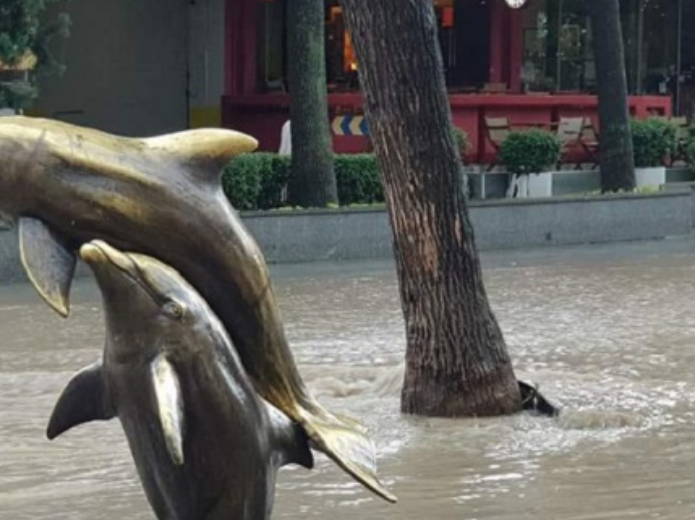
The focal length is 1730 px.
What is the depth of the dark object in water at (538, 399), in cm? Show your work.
Edges: (518, 380), (556, 416)
True size: about 31.9 cm
Size in the image = sqrt((556 - 518)^2 + (416 - 380)^2) = 52 px
Distance from the camera = focal length * true size / size in the image = 1730 * 31.9 / 52 = 1061.3 cm
